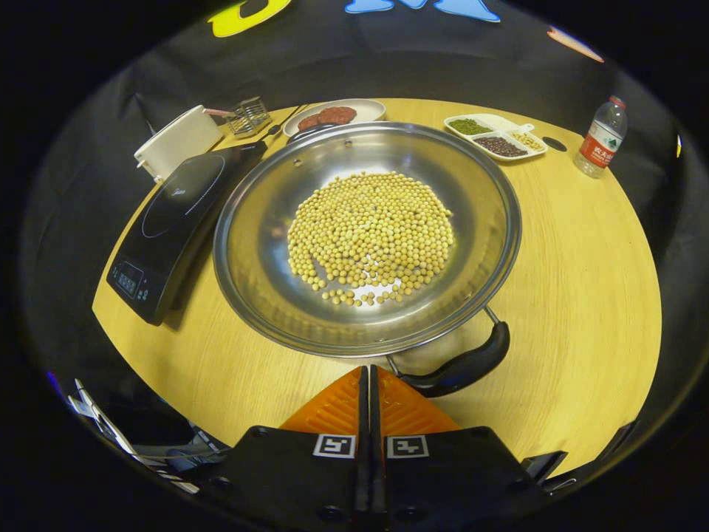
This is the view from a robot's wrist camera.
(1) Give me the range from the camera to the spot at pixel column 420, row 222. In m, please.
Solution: approximately 0.233 m
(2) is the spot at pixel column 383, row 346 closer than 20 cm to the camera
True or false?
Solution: true
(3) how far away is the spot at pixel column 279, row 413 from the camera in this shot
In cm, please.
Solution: approximately 18.2 cm
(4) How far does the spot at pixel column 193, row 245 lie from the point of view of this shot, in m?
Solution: approximately 0.258 m
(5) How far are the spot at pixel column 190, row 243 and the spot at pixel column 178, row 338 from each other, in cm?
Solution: approximately 14.7 cm
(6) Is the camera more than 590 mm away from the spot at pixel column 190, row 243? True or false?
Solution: false
